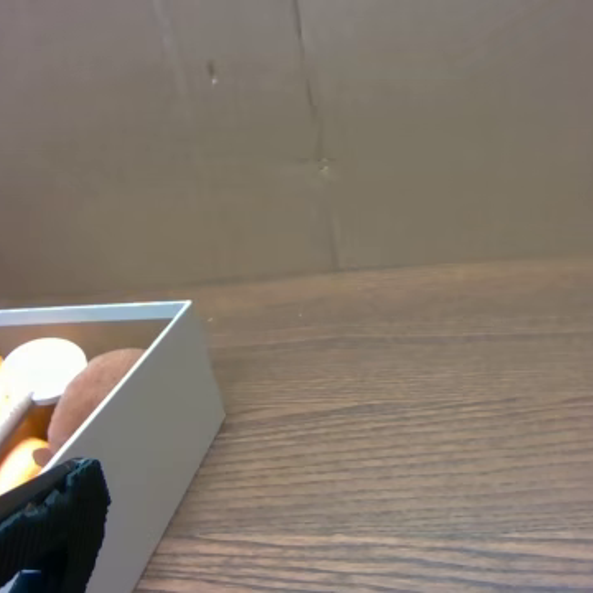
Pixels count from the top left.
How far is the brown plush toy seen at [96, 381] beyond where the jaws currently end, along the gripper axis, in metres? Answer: To be level with the brown plush toy seen at [96, 381], the gripper must still advance 0.196 metres.
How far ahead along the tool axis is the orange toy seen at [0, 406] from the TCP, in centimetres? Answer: The forward distance from the fingertips along the gripper's axis to the orange toy seen at [0, 406] is 20.8 centimetres.
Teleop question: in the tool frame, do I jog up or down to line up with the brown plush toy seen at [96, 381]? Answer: For pointing at the brown plush toy seen at [96, 381], the required vertical shift in the gripper's frame is down.
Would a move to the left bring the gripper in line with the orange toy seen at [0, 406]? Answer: Yep.
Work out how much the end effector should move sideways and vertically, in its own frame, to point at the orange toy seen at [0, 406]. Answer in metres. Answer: To line the gripper up with the orange toy seen at [0, 406] in its own frame, it should move 0.229 metres to the left and 0.136 metres down.
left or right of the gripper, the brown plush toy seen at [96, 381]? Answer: For alignment with the brown plush toy seen at [96, 381], the direction of travel is left.
